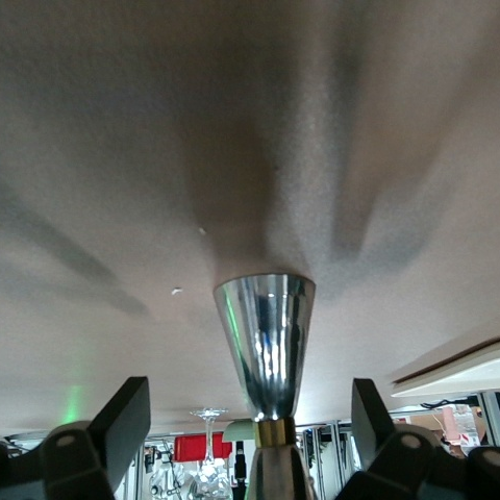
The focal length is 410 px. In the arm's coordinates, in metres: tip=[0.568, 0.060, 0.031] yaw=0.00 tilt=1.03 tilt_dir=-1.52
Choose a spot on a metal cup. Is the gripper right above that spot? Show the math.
Metal cup: pixel (266, 333)
Going straight down, the gripper lands at: (243, 311)
Offset right in the image ≈ 0.009 m
Offset up in the image ≈ 0.035 m (as if seen from straight overhead; perspective puts the point's pixel below the landing spot)
Image right, in the arm's axes = (cos(yaw), sin(yaw)) = (cos(0.00), sin(0.00)) = (1.000, 0.000)
Image up, in the arm's axes = (-sin(yaw), cos(yaw)) = (0.000, 1.000)
Move = offset right × image right + offset up × image up = 0.009 × (1.000, 0.000) + 0.035 × (0.000, 1.000) = (0.009, 0.035) m
Goal = tip + move = (0.568, 0.060) + (0.009, 0.035) = (0.577, 0.095) m
Distance to move = √(0.009² + 0.035²) = 0.036 m
Lined up (within 0.02 m)? 0.036 ≥ 0.02, so no
